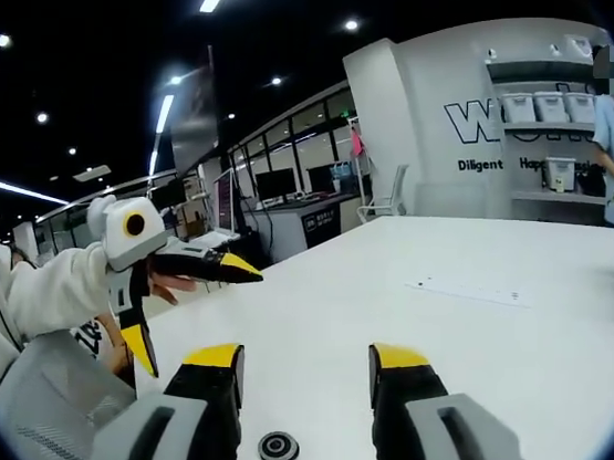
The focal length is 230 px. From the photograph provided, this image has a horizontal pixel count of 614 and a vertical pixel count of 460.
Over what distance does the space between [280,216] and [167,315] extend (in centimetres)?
194.8

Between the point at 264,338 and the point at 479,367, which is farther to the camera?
the point at 264,338

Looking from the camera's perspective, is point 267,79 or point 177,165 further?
point 267,79

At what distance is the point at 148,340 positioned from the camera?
147mm

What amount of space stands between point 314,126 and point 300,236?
258.2cm

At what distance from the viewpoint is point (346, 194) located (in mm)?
2696

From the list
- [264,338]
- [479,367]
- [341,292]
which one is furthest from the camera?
[341,292]

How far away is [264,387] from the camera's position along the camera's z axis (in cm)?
27.8

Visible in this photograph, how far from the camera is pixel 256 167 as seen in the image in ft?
17.394

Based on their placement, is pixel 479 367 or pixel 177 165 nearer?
pixel 479 367

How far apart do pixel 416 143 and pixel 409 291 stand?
2.115 m

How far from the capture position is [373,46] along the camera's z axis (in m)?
1.971

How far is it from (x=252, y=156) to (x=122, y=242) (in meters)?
5.508

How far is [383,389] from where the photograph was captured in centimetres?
6.5

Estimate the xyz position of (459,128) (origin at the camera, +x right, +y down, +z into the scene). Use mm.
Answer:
(1529, -1017, 1817)

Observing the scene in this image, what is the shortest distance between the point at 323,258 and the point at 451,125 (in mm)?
2119

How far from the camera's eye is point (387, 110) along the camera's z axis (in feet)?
7.142

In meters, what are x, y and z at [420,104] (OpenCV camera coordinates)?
(1.181, -1.297, 1.959)

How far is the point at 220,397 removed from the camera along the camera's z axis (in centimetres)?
6.1

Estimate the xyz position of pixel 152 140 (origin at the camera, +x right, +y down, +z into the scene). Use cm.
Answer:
(-307.5, -181.4, 369.4)

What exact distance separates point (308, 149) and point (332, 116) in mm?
844

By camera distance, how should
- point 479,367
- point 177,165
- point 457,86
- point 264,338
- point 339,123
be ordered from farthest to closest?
point 339,123
point 457,86
point 177,165
point 264,338
point 479,367

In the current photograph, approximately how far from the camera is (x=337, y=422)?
0.662 ft
